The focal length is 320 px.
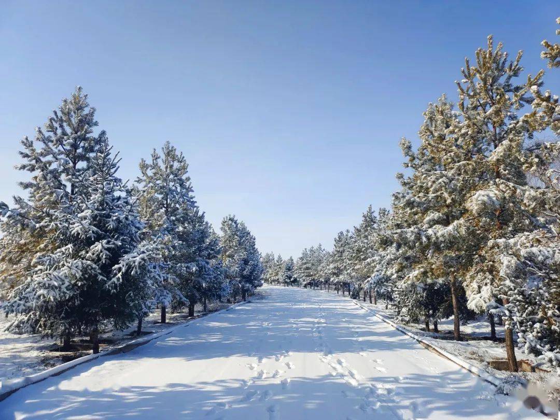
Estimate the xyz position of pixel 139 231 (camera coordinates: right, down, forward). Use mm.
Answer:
(-5649, 863, 12719)

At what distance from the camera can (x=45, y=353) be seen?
40.6 ft

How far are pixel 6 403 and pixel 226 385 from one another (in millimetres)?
4328

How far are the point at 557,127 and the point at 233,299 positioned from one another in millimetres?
38449

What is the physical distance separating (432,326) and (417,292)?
532cm

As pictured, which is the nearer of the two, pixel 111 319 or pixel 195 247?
pixel 111 319

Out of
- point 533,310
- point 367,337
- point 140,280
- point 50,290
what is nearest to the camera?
point 533,310

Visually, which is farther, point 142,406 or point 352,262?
point 352,262

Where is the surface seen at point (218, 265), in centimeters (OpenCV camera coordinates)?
(-528, 475, 2698)

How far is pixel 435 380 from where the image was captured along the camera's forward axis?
794 cm

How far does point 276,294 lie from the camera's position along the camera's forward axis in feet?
186

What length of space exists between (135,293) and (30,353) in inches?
210

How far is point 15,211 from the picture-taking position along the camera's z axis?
503 inches

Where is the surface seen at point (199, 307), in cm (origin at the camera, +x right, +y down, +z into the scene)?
(-840, 1025, 3325)

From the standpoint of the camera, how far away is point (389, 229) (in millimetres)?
16484

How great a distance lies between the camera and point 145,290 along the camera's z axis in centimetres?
1173

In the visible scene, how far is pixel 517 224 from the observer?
33.7ft

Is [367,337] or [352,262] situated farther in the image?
[352,262]

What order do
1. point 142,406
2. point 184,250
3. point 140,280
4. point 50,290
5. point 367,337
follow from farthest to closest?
point 184,250 > point 367,337 > point 140,280 > point 50,290 > point 142,406

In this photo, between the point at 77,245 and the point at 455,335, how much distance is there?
16418 millimetres

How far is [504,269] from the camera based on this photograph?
8125mm

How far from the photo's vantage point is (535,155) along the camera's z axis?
9078 millimetres

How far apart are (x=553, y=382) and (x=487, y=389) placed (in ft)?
5.36
